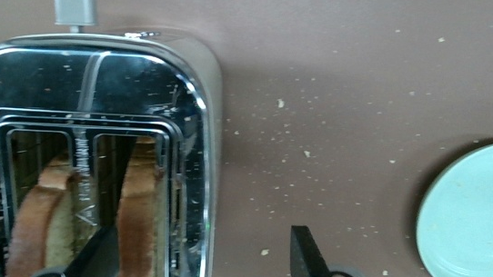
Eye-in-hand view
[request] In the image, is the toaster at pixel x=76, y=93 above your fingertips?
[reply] Yes.
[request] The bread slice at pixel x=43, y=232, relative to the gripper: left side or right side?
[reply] Left.
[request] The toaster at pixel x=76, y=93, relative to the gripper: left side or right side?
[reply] Left.
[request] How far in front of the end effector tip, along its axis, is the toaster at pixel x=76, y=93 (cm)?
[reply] About 3.9cm.
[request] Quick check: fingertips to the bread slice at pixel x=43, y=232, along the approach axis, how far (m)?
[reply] Around 0.015m forward.
